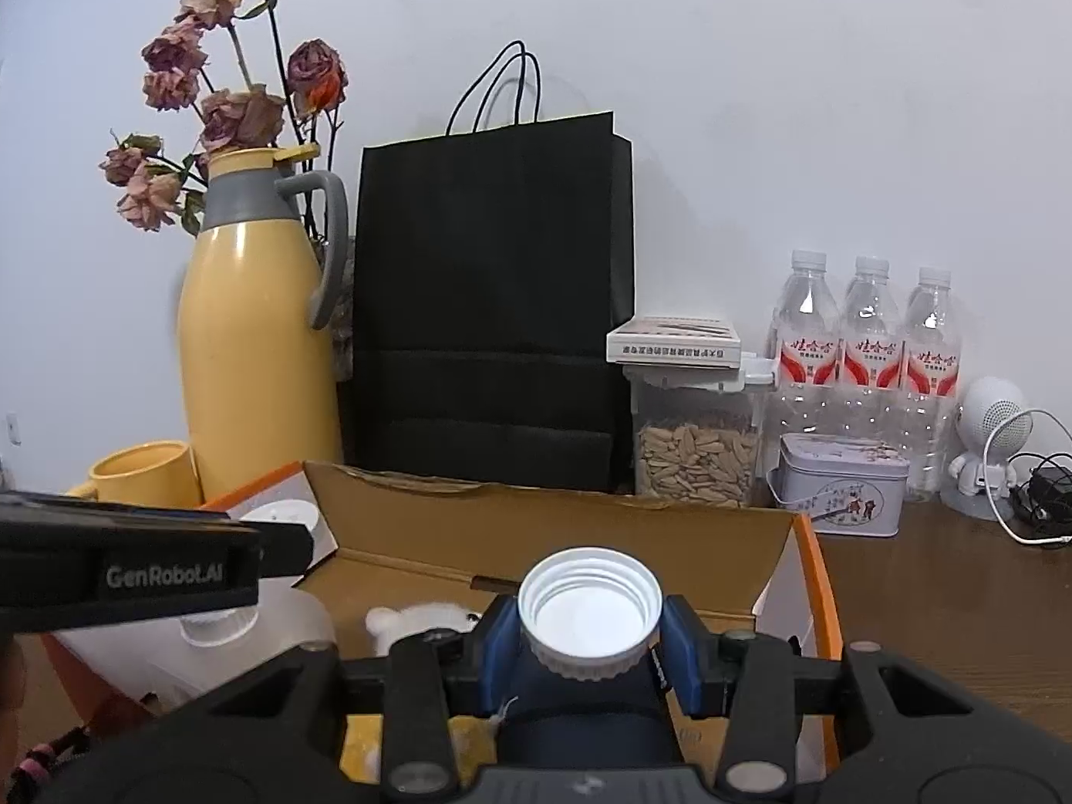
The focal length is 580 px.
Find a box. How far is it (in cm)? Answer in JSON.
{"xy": [694, 420], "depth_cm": 44.5}
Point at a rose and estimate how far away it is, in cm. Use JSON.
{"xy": [317, 75], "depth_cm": 35.3}
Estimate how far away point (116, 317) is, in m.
0.720
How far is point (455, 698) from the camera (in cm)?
9.1
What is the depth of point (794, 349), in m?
0.477
